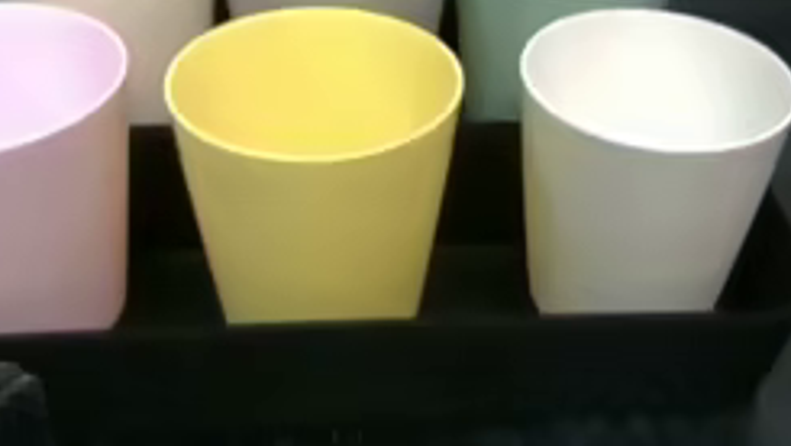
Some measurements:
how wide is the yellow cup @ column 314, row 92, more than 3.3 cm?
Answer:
Yes
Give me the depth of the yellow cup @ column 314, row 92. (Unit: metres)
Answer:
0.298 m
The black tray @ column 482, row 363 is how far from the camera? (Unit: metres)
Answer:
0.273 m
